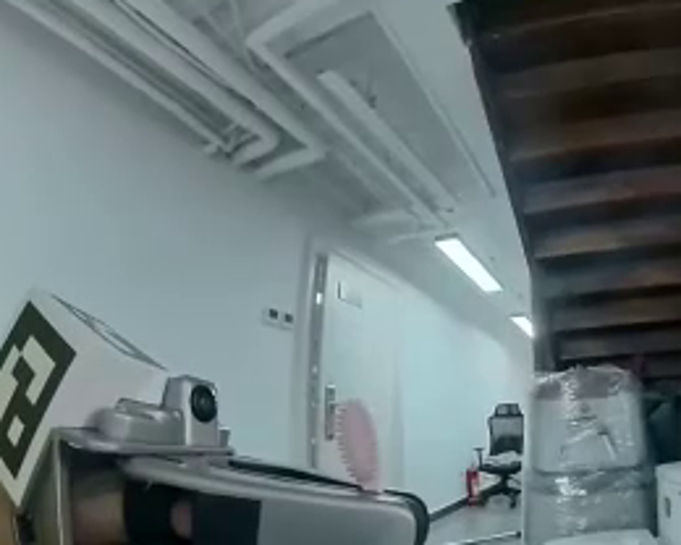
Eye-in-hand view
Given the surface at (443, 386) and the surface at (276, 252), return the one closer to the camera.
the surface at (276, 252)

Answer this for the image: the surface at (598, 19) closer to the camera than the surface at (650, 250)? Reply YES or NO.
YES

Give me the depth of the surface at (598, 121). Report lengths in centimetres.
159 cm

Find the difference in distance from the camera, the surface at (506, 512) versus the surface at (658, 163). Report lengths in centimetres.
177 cm

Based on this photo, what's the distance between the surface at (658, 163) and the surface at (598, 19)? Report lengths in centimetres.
75 cm

